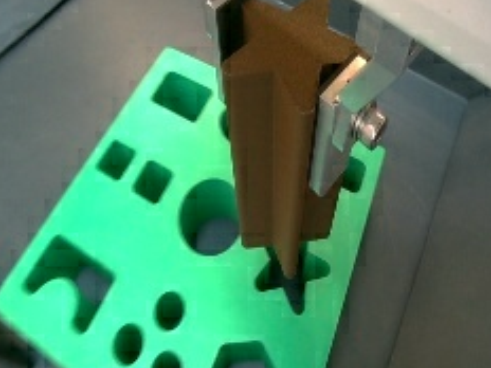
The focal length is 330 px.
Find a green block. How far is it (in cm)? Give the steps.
Position in the image: (113, 246)
Edge pixels: (62, 201), (332, 331)
Size in pixels = √((332 - 62)² + (331 - 201)²) = 300 px
True size ≈ 22.7 cm
Depth = focal length × true size / size in pixels = 330 × 22.7 / 300 = 25.0 cm
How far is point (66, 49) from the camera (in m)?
0.418
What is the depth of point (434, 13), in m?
0.066
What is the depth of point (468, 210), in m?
0.287
